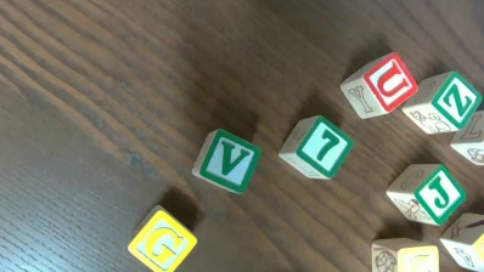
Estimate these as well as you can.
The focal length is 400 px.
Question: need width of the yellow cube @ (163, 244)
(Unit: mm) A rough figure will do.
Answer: 32 mm

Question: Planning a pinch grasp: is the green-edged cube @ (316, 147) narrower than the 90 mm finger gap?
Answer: yes

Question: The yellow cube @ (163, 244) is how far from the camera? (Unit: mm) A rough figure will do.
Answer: 228 mm

